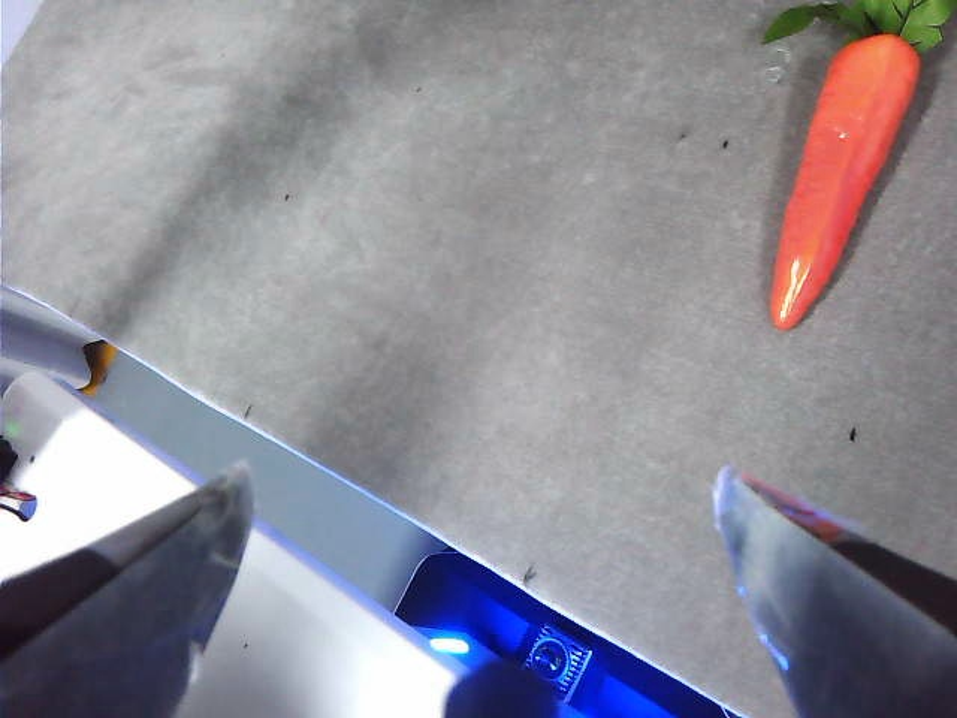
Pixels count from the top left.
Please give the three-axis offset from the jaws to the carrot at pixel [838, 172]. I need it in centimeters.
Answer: right 15.6cm, up 4.0cm, forward 19.7cm
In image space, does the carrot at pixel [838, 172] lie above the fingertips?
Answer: yes
